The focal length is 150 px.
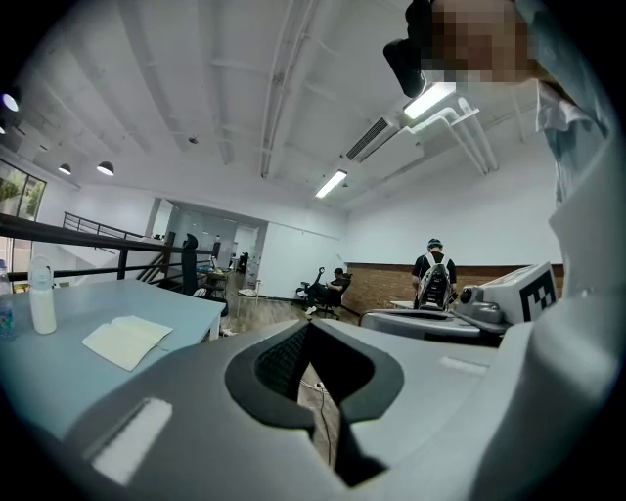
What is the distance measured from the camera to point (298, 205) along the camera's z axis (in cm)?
434.6

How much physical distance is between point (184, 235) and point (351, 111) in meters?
5.70

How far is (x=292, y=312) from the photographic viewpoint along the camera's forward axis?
3100 millimetres

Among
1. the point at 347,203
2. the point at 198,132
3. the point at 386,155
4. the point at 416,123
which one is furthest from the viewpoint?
the point at 347,203

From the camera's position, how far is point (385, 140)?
5.450ft

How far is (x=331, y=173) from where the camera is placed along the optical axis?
3.39 metres

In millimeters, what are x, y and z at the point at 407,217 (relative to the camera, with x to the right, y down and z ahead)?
(2077, -574, 2749)

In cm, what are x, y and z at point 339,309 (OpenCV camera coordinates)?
(85.9, 178.4, 382.4)

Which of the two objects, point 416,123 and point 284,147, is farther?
point 284,147

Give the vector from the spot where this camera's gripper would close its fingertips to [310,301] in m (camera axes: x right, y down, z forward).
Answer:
(0.038, 1.314, 3.298)

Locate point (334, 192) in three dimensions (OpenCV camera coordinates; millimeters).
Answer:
(734, -1527, 4105)

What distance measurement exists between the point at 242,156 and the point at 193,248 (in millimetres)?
3238

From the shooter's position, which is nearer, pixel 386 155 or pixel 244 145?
pixel 386 155

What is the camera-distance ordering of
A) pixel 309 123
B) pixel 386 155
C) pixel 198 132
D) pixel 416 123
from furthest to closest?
pixel 198 132 > pixel 309 123 > pixel 386 155 > pixel 416 123

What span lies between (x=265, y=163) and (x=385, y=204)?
3249 mm

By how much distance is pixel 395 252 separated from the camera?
288.0 cm

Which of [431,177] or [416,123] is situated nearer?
[416,123]

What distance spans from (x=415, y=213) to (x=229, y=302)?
427.9 centimetres

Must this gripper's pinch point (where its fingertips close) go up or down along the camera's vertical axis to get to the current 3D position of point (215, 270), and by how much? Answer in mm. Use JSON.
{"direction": "down", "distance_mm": 360}

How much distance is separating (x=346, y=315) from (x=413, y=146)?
12.092 feet

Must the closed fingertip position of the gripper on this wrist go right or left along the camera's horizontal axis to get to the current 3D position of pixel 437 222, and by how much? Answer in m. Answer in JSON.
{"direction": "right", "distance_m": 2.269}

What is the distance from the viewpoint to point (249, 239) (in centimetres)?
533.4

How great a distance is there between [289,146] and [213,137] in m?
1.98

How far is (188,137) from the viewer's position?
8.984 ft

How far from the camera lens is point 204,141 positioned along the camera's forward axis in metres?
2.93

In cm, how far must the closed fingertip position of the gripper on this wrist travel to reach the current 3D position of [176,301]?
103.5

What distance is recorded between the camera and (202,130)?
8.401 feet
